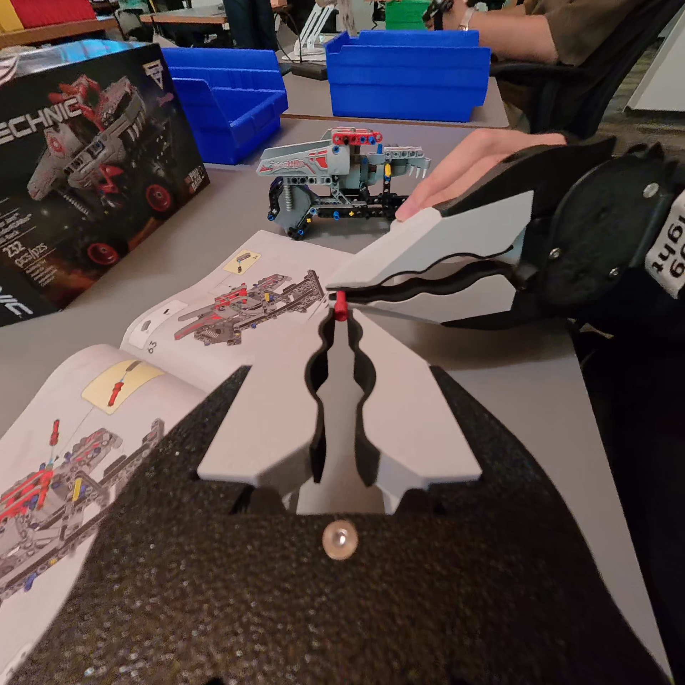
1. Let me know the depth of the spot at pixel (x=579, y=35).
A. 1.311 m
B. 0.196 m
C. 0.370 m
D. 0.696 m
D
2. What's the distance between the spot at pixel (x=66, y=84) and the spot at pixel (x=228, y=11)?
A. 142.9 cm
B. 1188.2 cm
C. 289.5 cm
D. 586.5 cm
C
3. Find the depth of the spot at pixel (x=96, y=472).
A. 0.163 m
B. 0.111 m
A
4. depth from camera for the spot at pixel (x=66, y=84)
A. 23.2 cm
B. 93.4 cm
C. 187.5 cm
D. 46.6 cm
A
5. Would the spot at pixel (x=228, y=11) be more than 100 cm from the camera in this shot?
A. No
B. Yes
B
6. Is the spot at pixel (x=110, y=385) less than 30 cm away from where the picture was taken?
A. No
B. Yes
B
